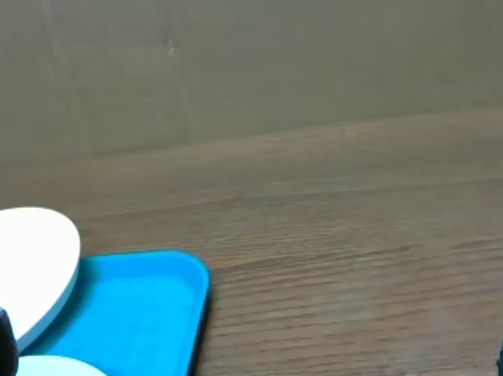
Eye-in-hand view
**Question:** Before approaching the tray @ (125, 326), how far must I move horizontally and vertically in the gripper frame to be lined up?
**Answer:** left by 94 mm, down by 194 mm

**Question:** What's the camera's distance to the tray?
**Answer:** 363 mm

